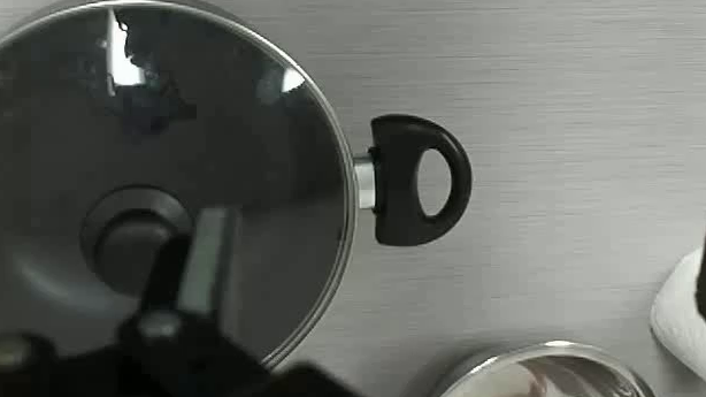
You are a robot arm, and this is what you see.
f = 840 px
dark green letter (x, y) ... no dark green letter in view
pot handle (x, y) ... (x=394, y=189)
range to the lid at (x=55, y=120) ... 461 mm
